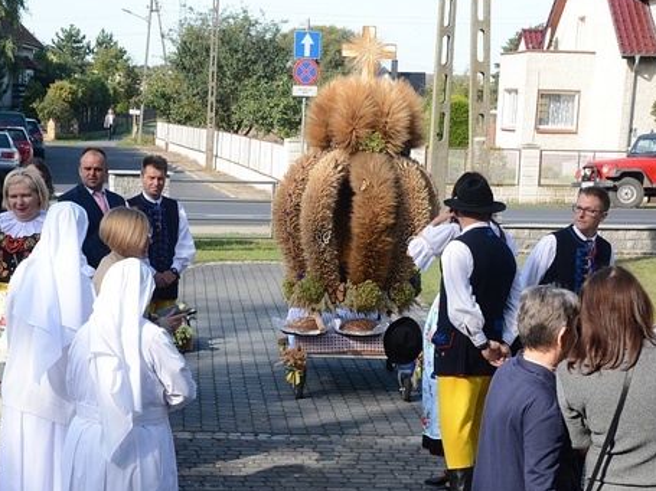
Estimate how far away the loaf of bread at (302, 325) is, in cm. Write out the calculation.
Endpoints: (283, 328), (318, 325)
Actual size ≈ 30.8 cm
Size in pixels = √((318 − 283)² + (328 − 325)²) = 35 px
Focal length ≈ 1240 px
Distance = focal length × actual size / size in pixels = 1240 × 30.8 / 35 = 1091.2 cm
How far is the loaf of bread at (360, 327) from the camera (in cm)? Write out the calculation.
Endpoints: (339, 326), (376, 326)
Actual size ≈ 32.5 cm
Size in pixels = 376 − 339 = 37 px
Distance = focal length × actual size / size in pixels = 1240 × 32.5 / 37 = 1089.2 cm
